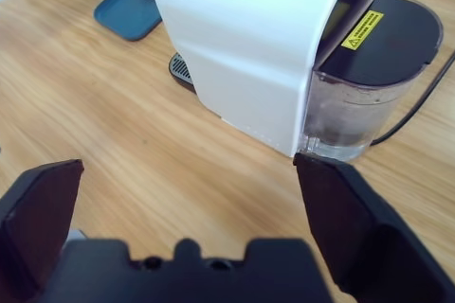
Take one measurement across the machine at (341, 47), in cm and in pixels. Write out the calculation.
True span ≈ 26.1 cm
Edge pixels: (175, 47), (439, 47)
Apparent span = 439 - 175 = 264 px
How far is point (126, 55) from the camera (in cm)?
55.3
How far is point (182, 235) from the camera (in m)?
0.381
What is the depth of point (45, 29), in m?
0.662
